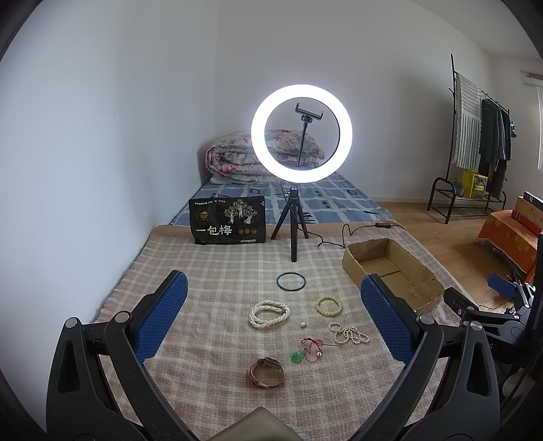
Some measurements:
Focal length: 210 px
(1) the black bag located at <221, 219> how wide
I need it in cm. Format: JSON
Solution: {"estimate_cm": 14.3}
